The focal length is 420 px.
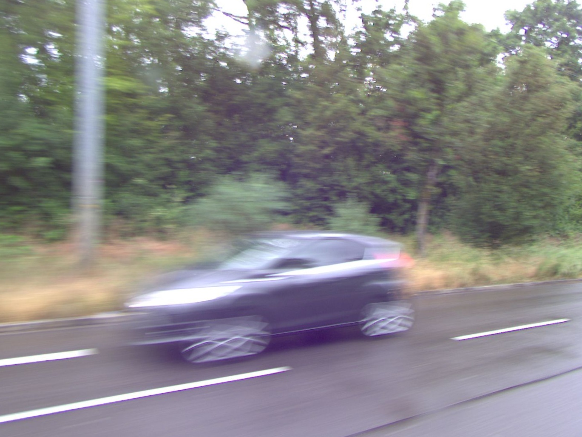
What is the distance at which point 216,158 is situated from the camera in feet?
64.8

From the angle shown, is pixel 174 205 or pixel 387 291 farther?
pixel 174 205

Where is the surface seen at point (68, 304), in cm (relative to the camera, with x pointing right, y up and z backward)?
(-341, -126, -628)

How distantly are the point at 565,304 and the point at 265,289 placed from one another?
7.15 meters

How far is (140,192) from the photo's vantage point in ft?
48.2

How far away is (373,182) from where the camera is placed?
1957 centimetres

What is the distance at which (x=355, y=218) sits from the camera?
427 inches

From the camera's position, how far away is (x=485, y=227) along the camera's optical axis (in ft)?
46.0

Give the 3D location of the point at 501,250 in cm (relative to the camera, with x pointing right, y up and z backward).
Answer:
(673, -99, -1360)

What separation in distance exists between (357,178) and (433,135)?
686 cm

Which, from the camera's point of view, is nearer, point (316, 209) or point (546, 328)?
point (546, 328)

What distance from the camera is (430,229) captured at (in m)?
23.1

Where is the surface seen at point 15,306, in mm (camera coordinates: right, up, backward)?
(-4050, -1238, -6001)

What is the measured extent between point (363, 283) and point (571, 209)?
120 feet

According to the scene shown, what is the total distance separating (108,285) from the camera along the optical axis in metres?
6.61

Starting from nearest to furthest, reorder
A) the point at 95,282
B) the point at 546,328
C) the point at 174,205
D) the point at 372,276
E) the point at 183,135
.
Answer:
the point at 372,276
the point at 546,328
the point at 95,282
the point at 174,205
the point at 183,135

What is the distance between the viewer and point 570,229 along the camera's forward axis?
3080 cm

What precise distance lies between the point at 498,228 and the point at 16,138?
15052mm

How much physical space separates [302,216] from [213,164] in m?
4.94

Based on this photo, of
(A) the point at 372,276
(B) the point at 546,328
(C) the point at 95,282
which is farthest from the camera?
(C) the point at 95,282

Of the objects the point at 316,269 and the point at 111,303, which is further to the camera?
the point at 111,303

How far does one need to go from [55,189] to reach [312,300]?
1146 centimetres

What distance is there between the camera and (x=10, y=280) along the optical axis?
7153 mm
